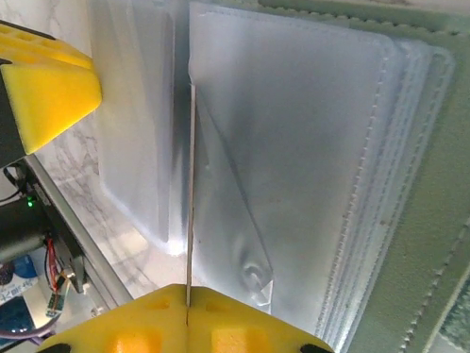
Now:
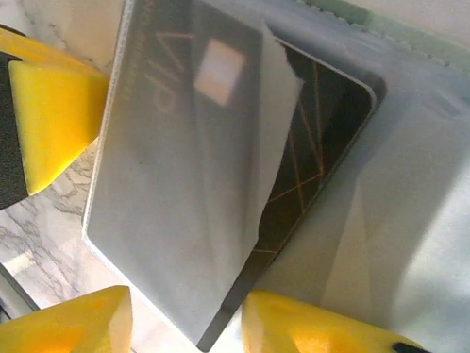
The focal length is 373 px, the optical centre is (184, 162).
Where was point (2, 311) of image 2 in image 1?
[84, 256]
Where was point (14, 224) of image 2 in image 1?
[79, 186]
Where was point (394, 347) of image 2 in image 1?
on the gripper
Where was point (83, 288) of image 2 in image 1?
[114, 229]
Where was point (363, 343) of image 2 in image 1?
on the gripper
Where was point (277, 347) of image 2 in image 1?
on the gripper
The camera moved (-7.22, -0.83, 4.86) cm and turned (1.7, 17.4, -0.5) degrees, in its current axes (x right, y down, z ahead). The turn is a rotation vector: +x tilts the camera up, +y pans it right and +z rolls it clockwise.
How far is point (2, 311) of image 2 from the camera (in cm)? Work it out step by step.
Match in image 1: (84, 256)
Lens distortion: small
Corrected for the turn = (84, 256) rotated by (-1.7, -17.4, 0.5) degrees = (-55, 281)
Parallax in x = -55 − 2 = -57 px
Pixels from centre = -55 − 184 = -239 px
Depth = (focal length × move right − pixels from centre × move ahead) / parallax = (373 × (-7.22) − (-239) × 4.86) / (-57) = (-2693.06 − (-1161.54)) / (-57) = -1531.52 / (-57) = 26.9 cm
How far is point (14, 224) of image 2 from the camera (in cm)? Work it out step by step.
Match in image 1: (79, 186)
Lens distortion: small
Corrected for the turn = (79, 186) rotated by (-1.7, -17.4, 0.5) degrees = (-60, 200)
Parallax in x = -60 − 14 = -74 px
Pixels from centre = -60 − 184 = -244 px
Depth = (focal length × move right − pixels from centre × move ahead) / parallax = (373 × (-7.22) − (-244) × 4.86) / (-74) = (-2693.06 − (-1185.84)) / (-74) = -1507.22 / (-74) = 20.4 cm
